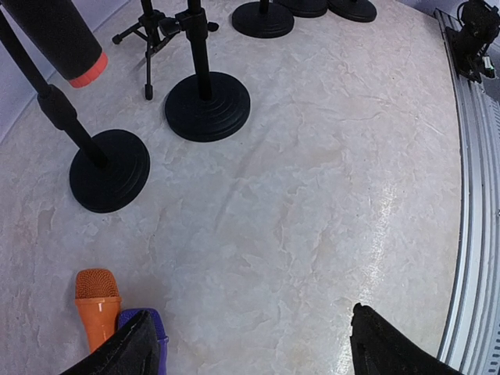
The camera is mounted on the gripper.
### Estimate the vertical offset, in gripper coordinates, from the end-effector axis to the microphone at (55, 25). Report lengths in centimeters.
You'd move 12.2 cm up.

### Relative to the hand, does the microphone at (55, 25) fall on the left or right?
I'd say left.

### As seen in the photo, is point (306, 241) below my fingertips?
No.

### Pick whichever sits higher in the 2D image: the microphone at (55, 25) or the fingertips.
In the 2D image, the microphone at (55, 25) appears higher than the fingertips.

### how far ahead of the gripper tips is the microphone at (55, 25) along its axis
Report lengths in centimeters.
7.7 cm along the approach axis.

